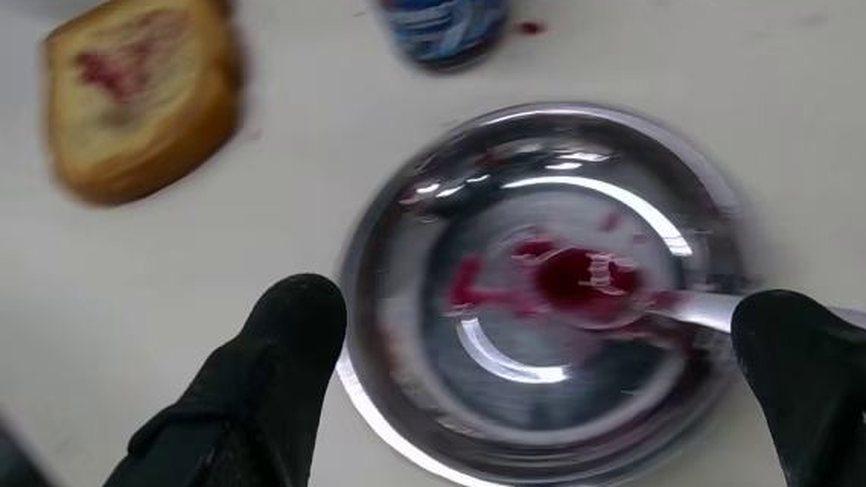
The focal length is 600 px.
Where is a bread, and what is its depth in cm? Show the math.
Position in the image: (143, 69)
Opposite edges: (50, 139), (234, 42)
Size in the image = sqrt((234 - 50)^2 + (139 - 42)^2) = 208 px
True size: about 10.8 cm
Distance = focal length * true size / size in the image = 600 * 10.8 / 208 = 31.2 cm
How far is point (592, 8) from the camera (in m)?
0.28
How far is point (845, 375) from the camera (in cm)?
7.2
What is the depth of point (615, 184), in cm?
22.4
